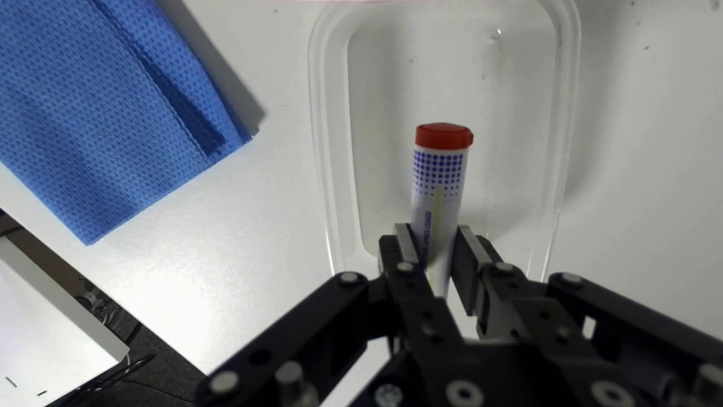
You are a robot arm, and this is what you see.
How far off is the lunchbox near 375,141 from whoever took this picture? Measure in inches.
approx. 9.5in
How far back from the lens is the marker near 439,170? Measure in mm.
approx. 146mm
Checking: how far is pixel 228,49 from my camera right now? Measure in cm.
approx. 21.9cm
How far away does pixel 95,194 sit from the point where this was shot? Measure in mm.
approx. 243mm
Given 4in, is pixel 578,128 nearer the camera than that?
no
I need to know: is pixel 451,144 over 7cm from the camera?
yes
